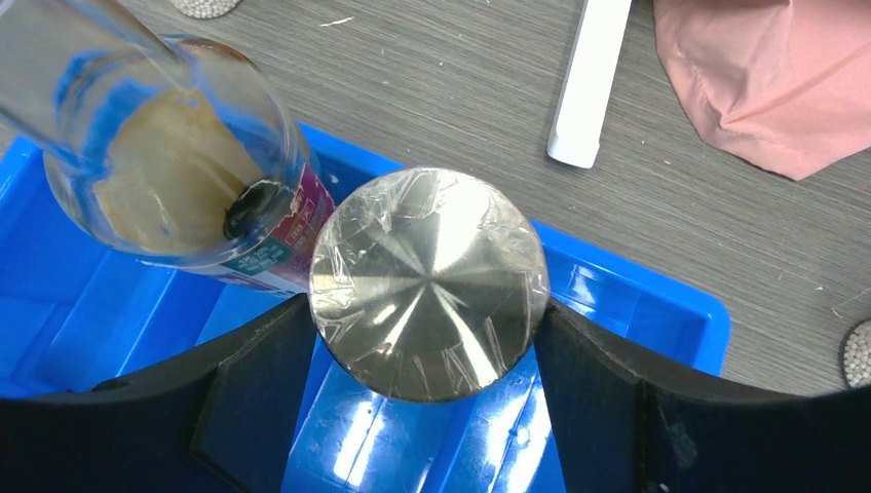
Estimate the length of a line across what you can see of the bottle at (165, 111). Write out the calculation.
Physical size ≈ 5.9 cm
Opposite edges: (111, 246), (196, 37)
Size in the image = √((196 − 111)² + (246 − 37)²) = 226 px
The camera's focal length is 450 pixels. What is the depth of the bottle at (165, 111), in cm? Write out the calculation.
Distance = focal length × physical size ÷ size in the image = 450 × 5.9 ÷ 226 = 11.7 cm
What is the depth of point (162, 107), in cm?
10.2
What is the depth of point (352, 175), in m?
0.221
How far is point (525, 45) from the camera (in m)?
0.322
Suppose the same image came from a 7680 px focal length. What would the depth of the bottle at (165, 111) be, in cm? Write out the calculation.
Distance = focal length × physical size ÷ size in the image = 7680 × 5.9 ÷ 226 = 200.5 cm
